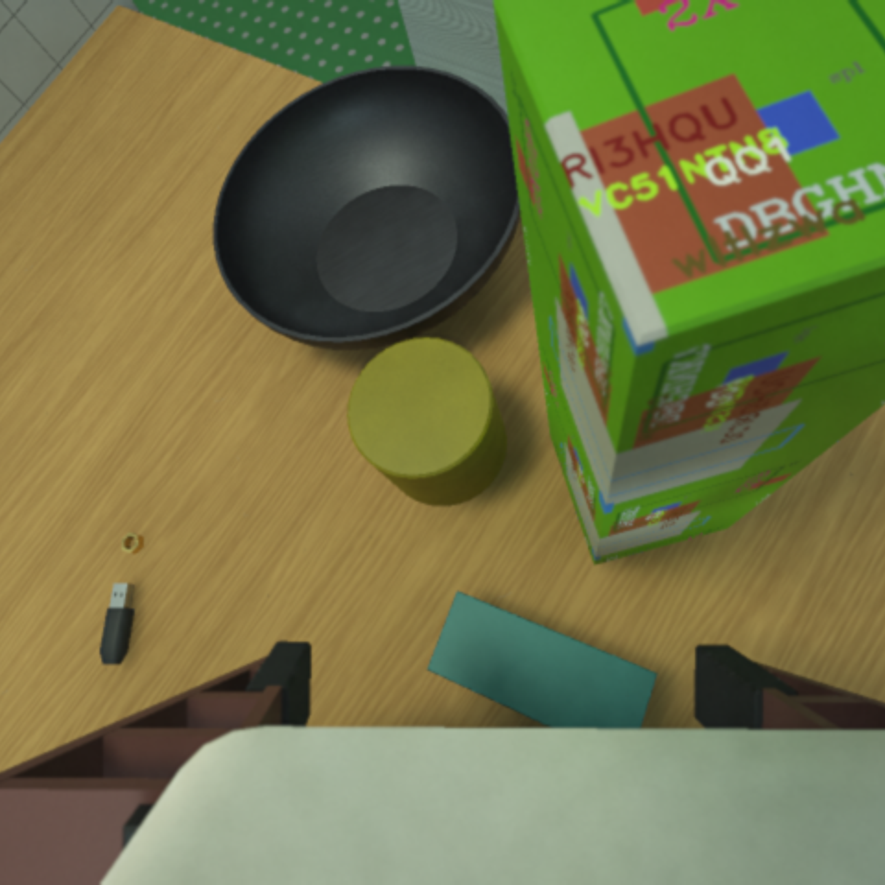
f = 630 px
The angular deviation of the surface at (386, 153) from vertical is 57°.
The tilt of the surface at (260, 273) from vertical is 44°.
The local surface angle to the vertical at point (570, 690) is 90°.
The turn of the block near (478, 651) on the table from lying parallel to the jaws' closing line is 22°.
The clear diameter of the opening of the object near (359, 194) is 6.1 in.
